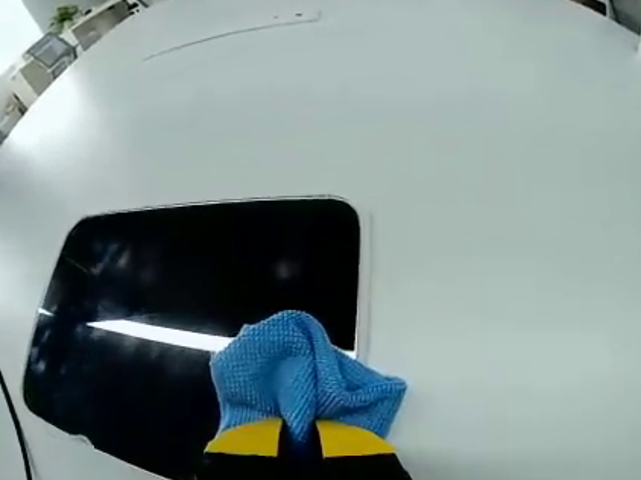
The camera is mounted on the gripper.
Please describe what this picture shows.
A gripper with yellow and black fingers holds a blue cloth over a glossy black panel lying on a white surface, with part of a room visible in the upper left corner.
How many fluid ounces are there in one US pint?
There are 16 US fluid ounces in one US pint.
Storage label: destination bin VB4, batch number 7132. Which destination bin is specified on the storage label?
VB4
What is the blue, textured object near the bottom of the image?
A piece of cloth
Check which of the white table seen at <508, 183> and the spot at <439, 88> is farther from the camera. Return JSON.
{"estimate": "spot at <439, 88>"}
